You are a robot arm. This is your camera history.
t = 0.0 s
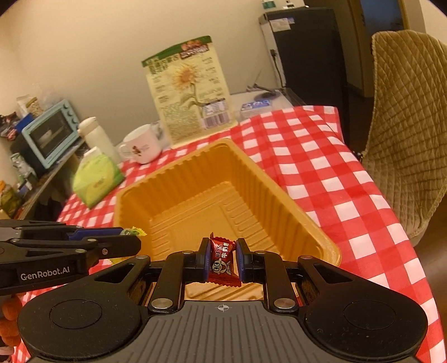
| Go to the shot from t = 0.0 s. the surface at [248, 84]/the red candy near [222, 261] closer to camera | red candy near [222, 261] |
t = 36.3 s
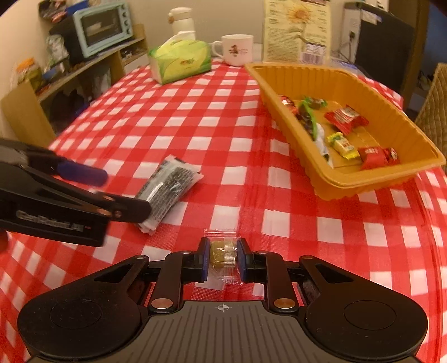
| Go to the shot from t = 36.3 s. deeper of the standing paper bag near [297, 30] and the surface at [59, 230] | standing paper bag near [297, 30] |
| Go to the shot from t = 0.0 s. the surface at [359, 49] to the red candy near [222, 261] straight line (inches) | 109.3 |
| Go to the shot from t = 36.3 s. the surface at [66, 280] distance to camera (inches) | 6.3 |
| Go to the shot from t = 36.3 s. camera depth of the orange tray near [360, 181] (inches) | 5.3 |
